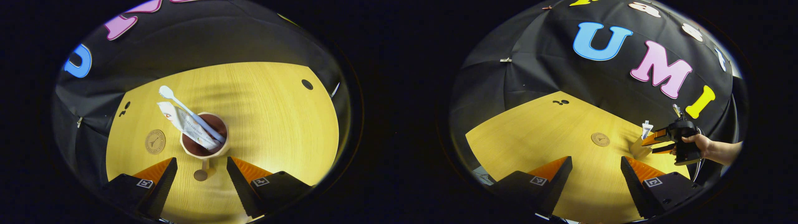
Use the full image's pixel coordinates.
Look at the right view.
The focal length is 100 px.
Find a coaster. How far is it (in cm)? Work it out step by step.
Pixel: (600, 139)
Edge pixels: (591, 135), (609, 144)
Size in pixels = sqrt((609 - 591)^2 + (144 - 135)^2) = 20 px
Actual size: about 9.3 cm
Depth = focal length * actual size / size in pixels = 100 * 9.3 / 20 = 46.5 cm
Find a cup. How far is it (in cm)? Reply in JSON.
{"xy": [639, 150], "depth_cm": 39.4}
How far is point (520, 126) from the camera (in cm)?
29.0
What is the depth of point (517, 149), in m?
0.21
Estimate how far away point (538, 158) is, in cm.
23.2
